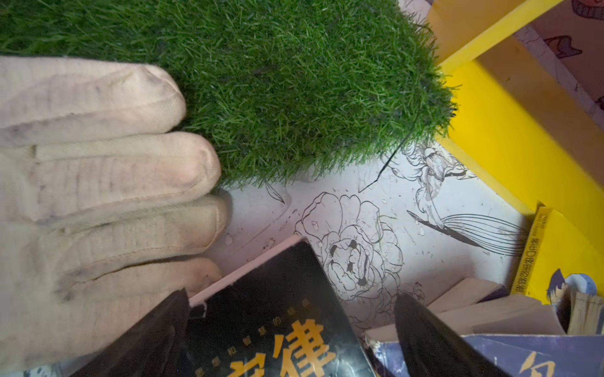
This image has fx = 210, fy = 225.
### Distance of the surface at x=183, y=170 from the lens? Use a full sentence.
The distance from the camera to the surface at x=183, y=170 is 111 millimeters.

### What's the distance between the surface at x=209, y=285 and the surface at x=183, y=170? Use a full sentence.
The real-world distance between the surface at x=209, y=285 and the surface at x=183, y=170 is approximately 67 millimeters.

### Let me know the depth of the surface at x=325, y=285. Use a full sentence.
Measured from the camera, the surface at x=325, y=285 is 113 millimeters away.

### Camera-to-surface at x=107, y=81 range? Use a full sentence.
The distance from the camera to the surface at x=107, y=81 is 100 millimeters.

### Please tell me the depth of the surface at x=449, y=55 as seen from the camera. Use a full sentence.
The camera sees the surface at x=449, y=55 at a depth of 156 millimeters.

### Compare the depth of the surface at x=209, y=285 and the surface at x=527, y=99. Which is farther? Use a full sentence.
Between the surface at x=527, y=99 and the surface at x=209, y=285, the one that lies farther from the camera is the surface at x=527, y=99.

